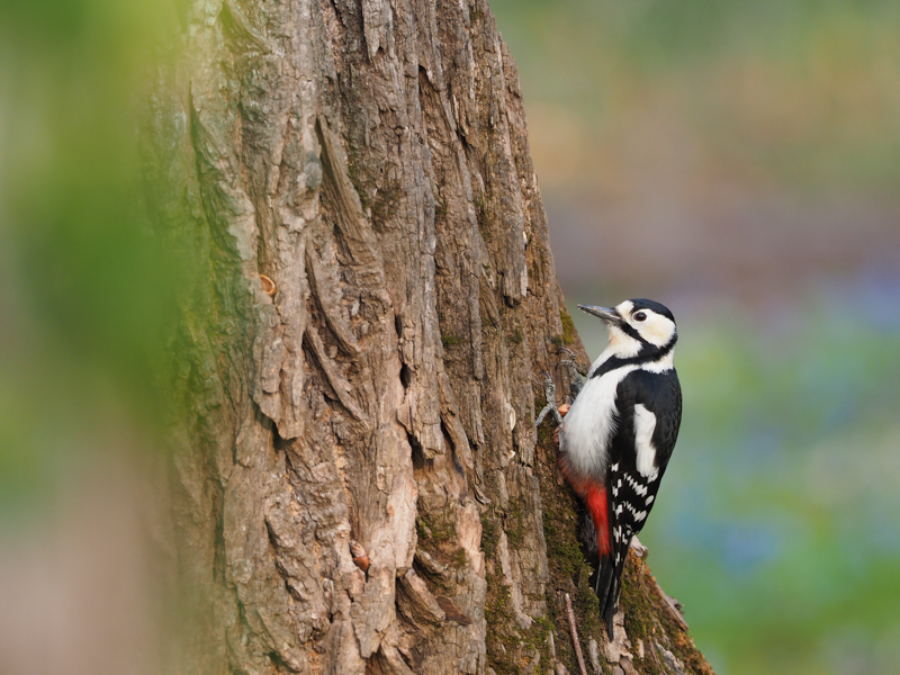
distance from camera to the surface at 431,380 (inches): 16.9
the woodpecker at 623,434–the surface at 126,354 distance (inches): 15.7
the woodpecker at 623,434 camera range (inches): 23.8
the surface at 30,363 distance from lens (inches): 9.8
